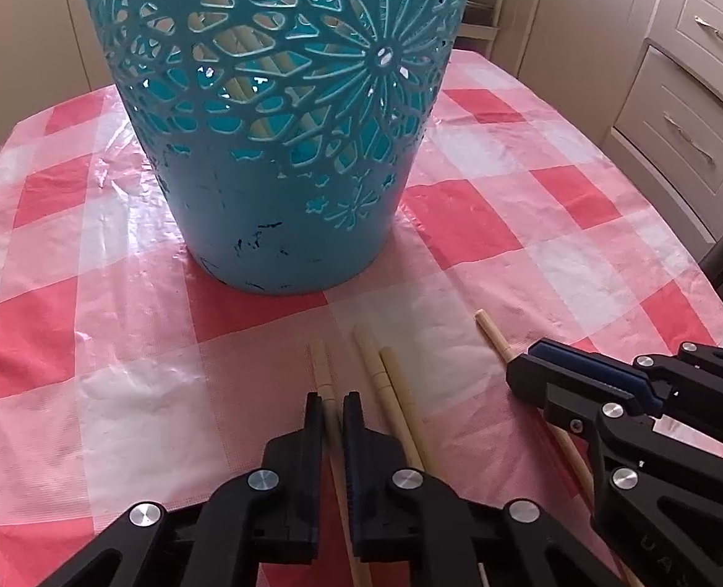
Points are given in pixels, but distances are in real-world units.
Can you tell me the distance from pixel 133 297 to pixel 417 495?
138 millimetres

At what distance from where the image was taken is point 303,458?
0.280 ft

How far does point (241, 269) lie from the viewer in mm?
139

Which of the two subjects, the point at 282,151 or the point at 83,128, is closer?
the point at 282,151

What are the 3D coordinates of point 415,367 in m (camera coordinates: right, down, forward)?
(0.021, 0.028, 0.142)

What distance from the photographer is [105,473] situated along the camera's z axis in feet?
0.328

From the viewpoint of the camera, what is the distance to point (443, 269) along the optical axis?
0.172 meters

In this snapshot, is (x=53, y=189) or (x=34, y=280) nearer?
(x=34, y=280)

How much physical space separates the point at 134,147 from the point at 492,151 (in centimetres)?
23.9

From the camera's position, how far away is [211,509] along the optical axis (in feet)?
0.214

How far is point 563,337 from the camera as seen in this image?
0.155 meters

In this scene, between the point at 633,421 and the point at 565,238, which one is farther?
the point at 565,238

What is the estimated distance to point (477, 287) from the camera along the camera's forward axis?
0.168 m

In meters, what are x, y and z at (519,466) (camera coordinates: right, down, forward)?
(0.059, 0.062, 0.121)

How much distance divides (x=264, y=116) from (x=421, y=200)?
128mm

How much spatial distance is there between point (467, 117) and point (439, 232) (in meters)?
0.137

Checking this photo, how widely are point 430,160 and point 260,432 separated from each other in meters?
0.180

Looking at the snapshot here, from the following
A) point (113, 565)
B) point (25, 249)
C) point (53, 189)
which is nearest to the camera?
point (113, 565)

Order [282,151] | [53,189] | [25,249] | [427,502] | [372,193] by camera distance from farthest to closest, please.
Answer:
[53,189] → [25,249] → [372,193] → [282,151] → [427,502]

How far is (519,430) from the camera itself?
0.130 metres

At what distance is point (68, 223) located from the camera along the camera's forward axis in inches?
6.40

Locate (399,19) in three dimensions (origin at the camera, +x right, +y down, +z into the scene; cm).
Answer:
(1.0, -6.3, 7.1)

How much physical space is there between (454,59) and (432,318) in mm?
321
